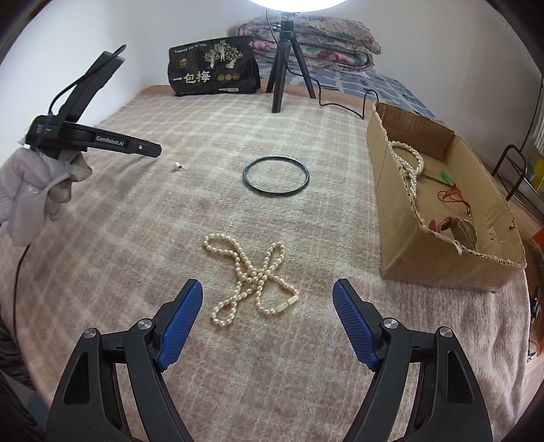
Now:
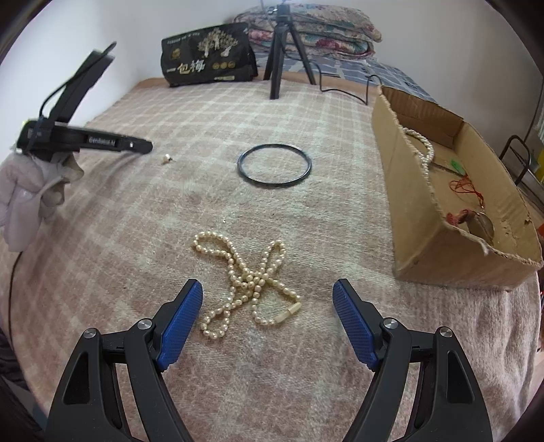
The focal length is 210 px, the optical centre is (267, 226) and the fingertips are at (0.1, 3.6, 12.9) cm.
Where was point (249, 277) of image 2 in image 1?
[253, 273]
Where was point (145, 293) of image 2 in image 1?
[158, 286]
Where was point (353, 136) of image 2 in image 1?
[348, 150]
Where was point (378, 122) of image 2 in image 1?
[372, 137]
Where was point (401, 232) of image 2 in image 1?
[386, 236]
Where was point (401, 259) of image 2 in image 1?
[386, 260]
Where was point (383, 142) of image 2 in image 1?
[374, 156]
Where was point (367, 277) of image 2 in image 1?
[356, 276]
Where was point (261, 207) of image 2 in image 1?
[264, 213]
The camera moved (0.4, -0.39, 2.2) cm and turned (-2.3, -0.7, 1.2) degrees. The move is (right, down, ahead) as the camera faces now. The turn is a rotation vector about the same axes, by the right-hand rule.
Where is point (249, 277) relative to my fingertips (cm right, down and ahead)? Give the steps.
Match in image 1: (253, 273)
Lens distortion: small
Corrected for the turn = (253, 273) rotated by (2.3, 0.7, -1.2) degrees = (257, 264)
Shift in y = 264 - 277 = -13 px
Pixels from centre = 264 - 226 = 38 px
Depth = (focal length * move down - pixels from centre * move ahead) / shift = (210 * (-0.39) - 38 * 2.2) / (-13) = (-81.9 - 83.6) / (-13) = -165.5 / (-13) = 12.7 cm
Right of the camera = (x - centre x) * depth / focal length = (249 - 267) * 12.7 / 210 = -1.1 cm
Down from the camera = (y - centre y) * depth / focal length = (277 - 226) * 12.7 / 210 = 3.1 cm
From the fingertips = (right, down, depth) - fingertips = (-1.1, 3.1, 12.7) - (0.1, 3.6, 12.9) = (-1.2, -0.5, -0.2) cm
Would closing now pinch that exact spot? yes
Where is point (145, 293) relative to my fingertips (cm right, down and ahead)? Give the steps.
Match in image 1: (158, 286)
Lens distortion: too large to triangulate
Depth: about 12.3 cm
Right of the camera: about -8.6 cm
Down from the camera: about 4.7 cm
From the fingertips = (right, down, depth) - fingertips = (-8.6, 4.7, 12.3) - (0.1, 3.6, 12.9) = (-8.7, 1.1, -0.6) cm
Would closing now pinch that exact spot? no
